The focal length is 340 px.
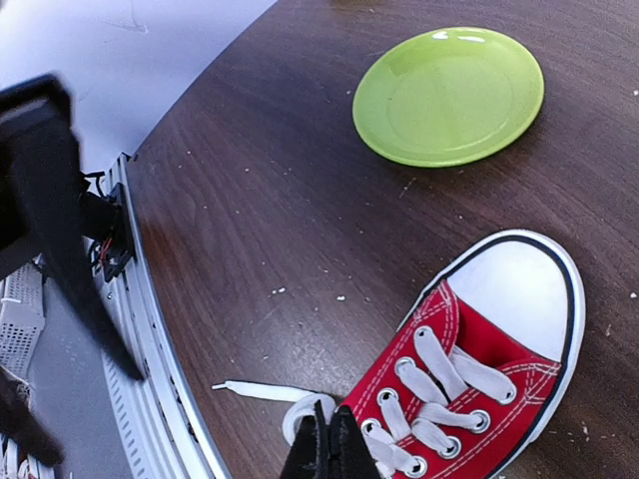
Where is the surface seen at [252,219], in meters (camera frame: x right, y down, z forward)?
(-0.064, -0.016, 0.296)

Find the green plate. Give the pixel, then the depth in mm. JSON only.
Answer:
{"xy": [449, 95], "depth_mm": 232}

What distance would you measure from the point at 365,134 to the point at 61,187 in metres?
0.206

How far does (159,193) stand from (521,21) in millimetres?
468

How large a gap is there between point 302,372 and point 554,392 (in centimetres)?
15.4

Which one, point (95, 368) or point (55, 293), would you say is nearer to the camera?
point (95, 368)

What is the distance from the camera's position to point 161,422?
257 millimetres

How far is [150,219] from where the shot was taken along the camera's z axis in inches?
15.99

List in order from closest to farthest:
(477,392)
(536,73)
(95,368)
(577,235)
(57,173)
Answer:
(57,173)
(477,392)
(577,235)
(536,73)
(95,368)

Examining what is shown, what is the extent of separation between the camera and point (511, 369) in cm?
11.6

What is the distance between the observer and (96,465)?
280mm

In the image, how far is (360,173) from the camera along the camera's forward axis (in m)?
0.254

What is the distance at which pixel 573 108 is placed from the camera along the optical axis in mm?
180

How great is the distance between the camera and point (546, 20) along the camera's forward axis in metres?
0.216

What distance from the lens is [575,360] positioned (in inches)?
4.41

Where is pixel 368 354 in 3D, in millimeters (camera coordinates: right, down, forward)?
(27, 71, 195)

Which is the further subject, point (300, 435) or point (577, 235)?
point (577, 235)

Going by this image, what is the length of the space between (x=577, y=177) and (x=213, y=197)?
1.070 ft
